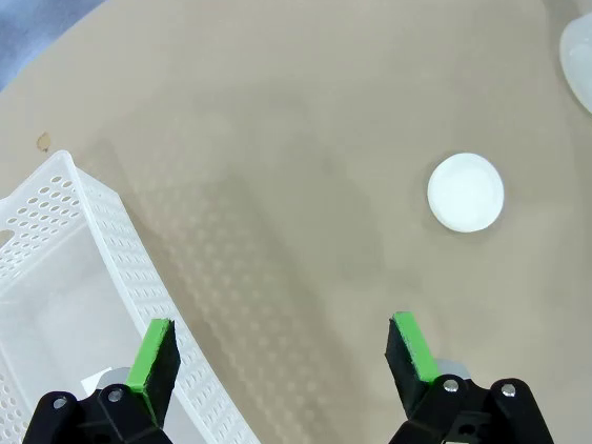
How far off is point x=312, y=389 from point x=517, y=230 in mm? Reply in plain English.
=> The 3D distance between point x=517, y=230 and point x=312, y=389 comes to 184 millimetres.
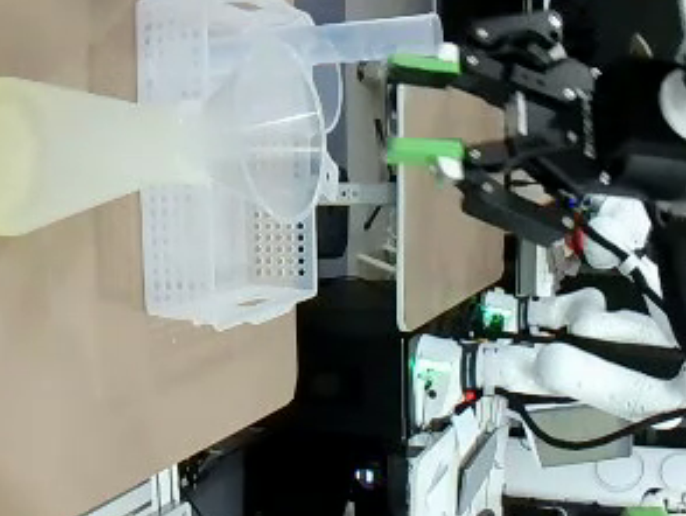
How far off is point x=225, y=50 from point x=523, y=325 in mm? Reply in plain English.
=> The 3D distance between point x=523, y=325 and point x=225, y=50 comes to 2180 millimetres.
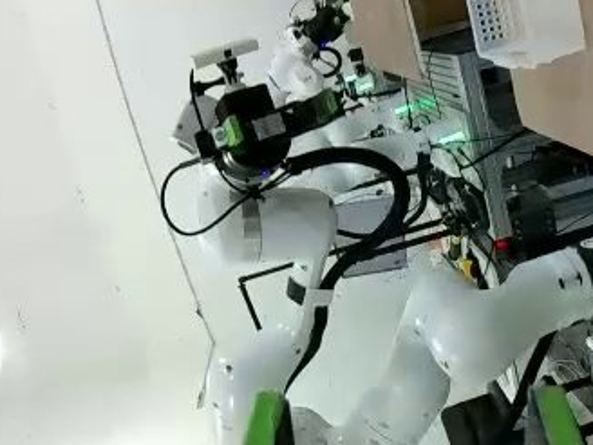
How far off is point x=422, y=373 from point x=18, y=221 in mm? Reply in plain English.
=> The 3D distance between point x=18, y=221 and point x=422, y=373 comes to 4340 millimetres.
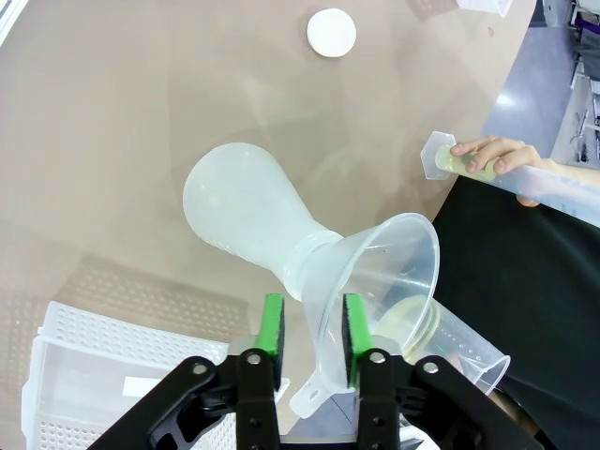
How far off is point x=327, y=202 from point x=54, y=16 in mm? Reply in plain English.
=> The 3D distance between point x=54, y=16 and point x=327, y=202 comes to 350 millimetres.
